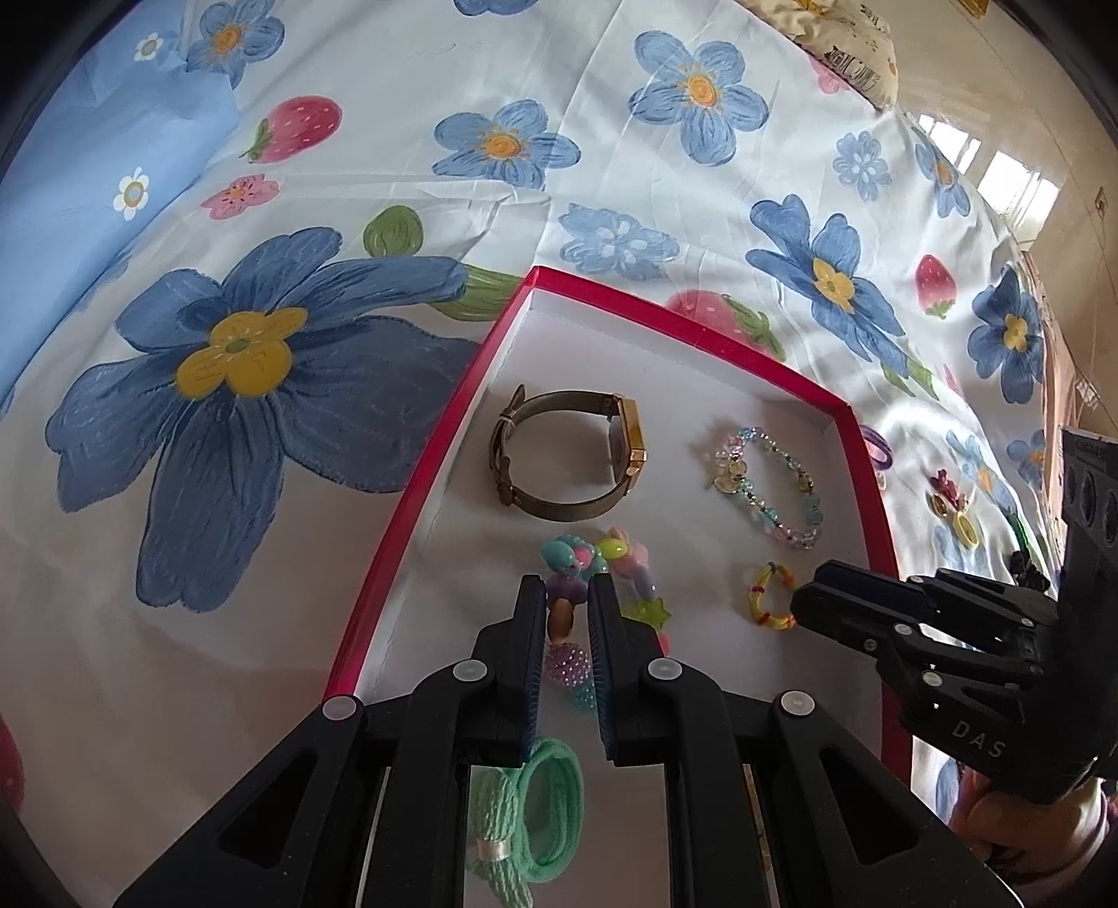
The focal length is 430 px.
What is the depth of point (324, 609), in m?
0.122
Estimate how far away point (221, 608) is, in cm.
11.4
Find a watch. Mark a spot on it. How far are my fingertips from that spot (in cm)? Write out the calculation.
Where the fingertips would meet: pixel (565, 590), depth ≈ 13.1 cm
Watch: pixel (627, 443), depth ≈ 16.2 cm
Forward = object depth - fingertip depth = 16.2 - 13.1 = 3.1 cm
Right of the fingertips ≈ 2.3 cm
Down from the fingertips ≈ -4.8 cm
Total distance = √(forward² + right² + down²) = √(3.1² + 2.3² + (-4.8)²) = 6.2 cm
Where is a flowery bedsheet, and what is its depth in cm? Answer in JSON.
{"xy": [211, 443], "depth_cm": 15.0}
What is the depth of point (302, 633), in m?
0.116
